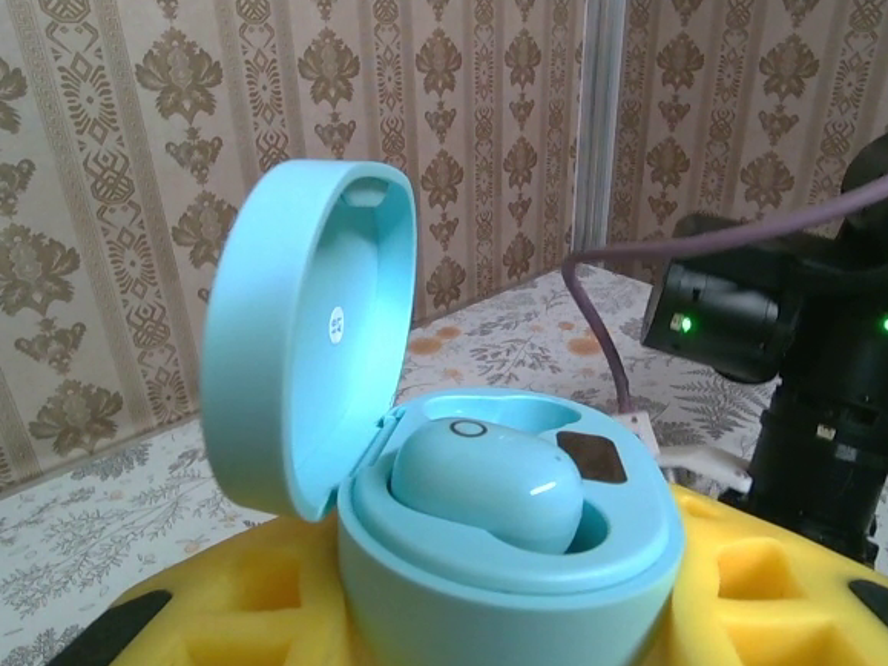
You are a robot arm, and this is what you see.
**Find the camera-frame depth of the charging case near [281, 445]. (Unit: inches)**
2.0 inches.

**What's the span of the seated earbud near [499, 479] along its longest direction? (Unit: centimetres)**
2.0 centimetres.

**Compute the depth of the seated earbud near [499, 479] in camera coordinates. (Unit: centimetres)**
5.8 centimetres.

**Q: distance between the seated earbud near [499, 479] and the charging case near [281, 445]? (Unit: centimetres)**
2.0 centimetres.

